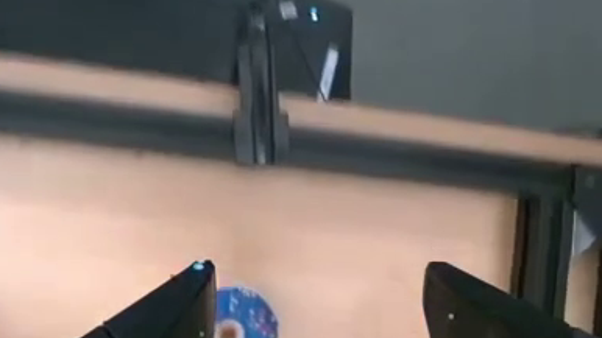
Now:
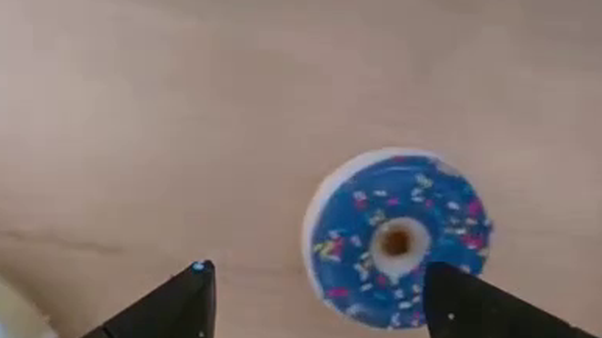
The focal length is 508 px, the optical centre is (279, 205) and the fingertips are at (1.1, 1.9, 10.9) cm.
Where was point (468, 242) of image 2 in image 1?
[262, 330]
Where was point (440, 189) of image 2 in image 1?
[244, 303]
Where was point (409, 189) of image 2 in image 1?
[228, 305]
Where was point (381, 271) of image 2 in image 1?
out of view
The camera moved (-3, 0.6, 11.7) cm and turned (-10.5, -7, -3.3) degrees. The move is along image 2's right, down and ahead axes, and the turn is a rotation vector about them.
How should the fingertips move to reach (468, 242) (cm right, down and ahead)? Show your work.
Match in image 1: (262, 330)
Lens distortion: small
Corrected for the turn = (262, 330) rotated by (10.5, 7, 3.3) degrees = (320, 235)
Parallax in x = 320 − 468 = -148 px
Pixels from centre = 320 − 279 = 41 px
Depth = (focal length × move right − pixels from centre × move ahead) / parallax = (508 × (-3) − 41 × 11.7) / (-148) = (-1524 − 479.7) / (-148) = -2003.7 / (-148) = 13.5 cm
Right of the camera = (x − centre x) × depth / focal length = (468 − 279) × 13.5 / 508 = 5.0 cm
Down from the camera = (y − centre y) × depth / focal length = (242 − 205) × 13.5 / 508 = 1.0 cm
From the fingertips = (right, down, depth) − fingertips = (5.0, 1.0, 13.5) − (1.1, 1.9, 10.9) = (3.9, -0.9, 2.6) cm
Would closing now pinch that exact spot? no
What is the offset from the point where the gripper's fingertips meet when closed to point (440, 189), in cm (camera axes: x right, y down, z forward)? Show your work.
Match in image 1: (244, 303)
Lens distortion: small
Corrected for the turn = (244, 303) rotated by (10.5, 7, 3.3) degrees = (304, 208)
Parallax in x = 304 − 440 = -136 px
Pixels from centre = 304 − 279 = 25 px
Depth = (focal length × move right − pixels from centre × move ahead) / parallax = (508 × (-3) − 25 × 11.7) / (-136) = (-1524 − 292.5) / (-136) = -1816.5 / (-136) = 13.4 cm
Right of the camera = (x − centre x) × depth / focal length = (440 − 279) × 13.4 / 508 = 4.2 cm
Down from the camera = (y − centre y) × depth / focal length = (189 − 205) × 13.4 / 508 = -0.4 cm
From the fingertips = (right, down, depth) − fingertips = (4.2, -0.4, 13.4) − (1.1, 1.9, 10.9) = (3.1, -2.3, 2.5) cm
Would closing now pinch that exact spot? no
